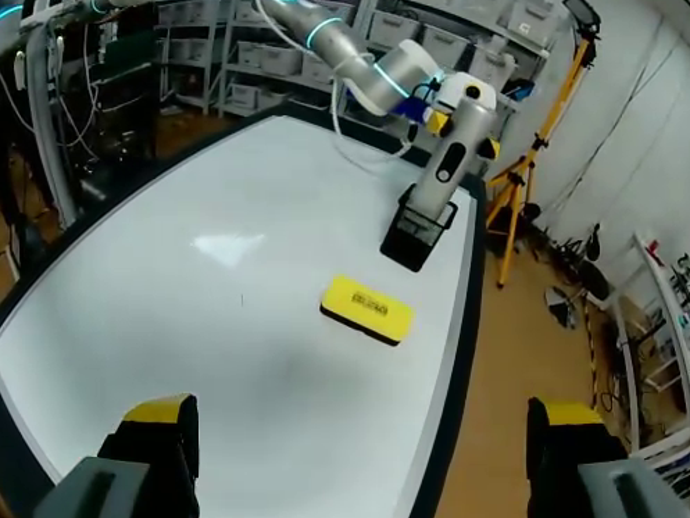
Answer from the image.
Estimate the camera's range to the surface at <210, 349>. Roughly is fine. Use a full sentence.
The surface at <210, 349> lies at roughly 0.29 m from the camera.
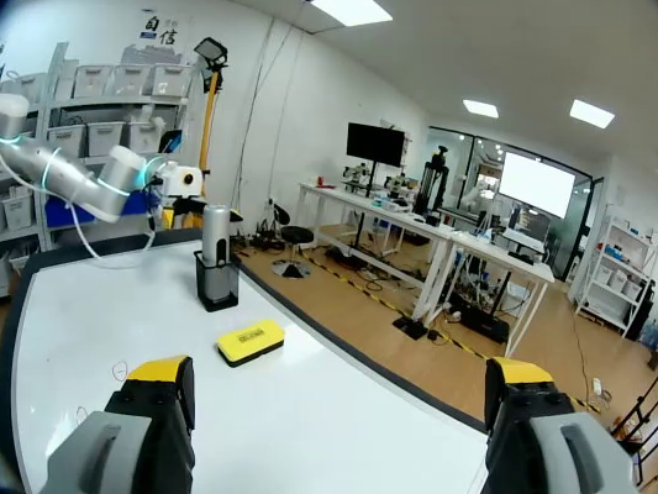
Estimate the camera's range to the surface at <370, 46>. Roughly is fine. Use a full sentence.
The surface at <370, 46> lies at roughly 2.60 m from the camera.
